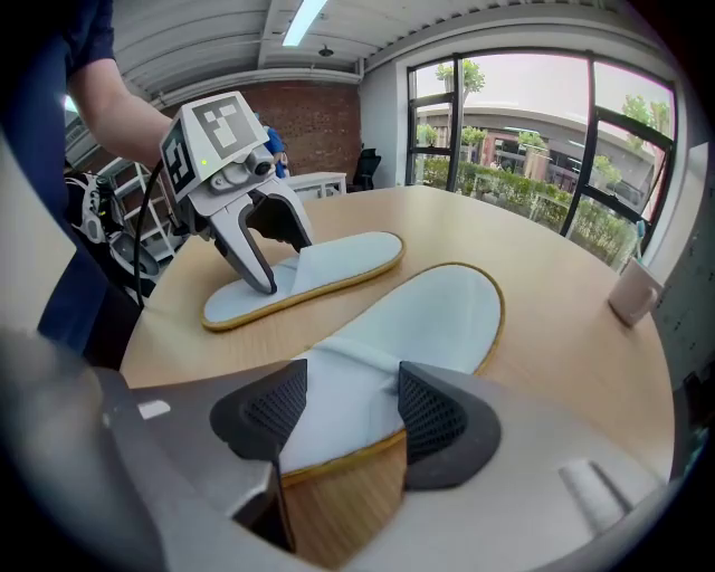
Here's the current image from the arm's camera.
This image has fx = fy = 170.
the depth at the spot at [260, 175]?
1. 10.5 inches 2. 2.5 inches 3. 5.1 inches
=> 3. 5.1 inches
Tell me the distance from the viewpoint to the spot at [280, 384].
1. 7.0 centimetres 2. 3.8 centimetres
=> 1. 7.0 centimetres
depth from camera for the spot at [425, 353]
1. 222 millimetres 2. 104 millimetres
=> 2. 104 millimetres
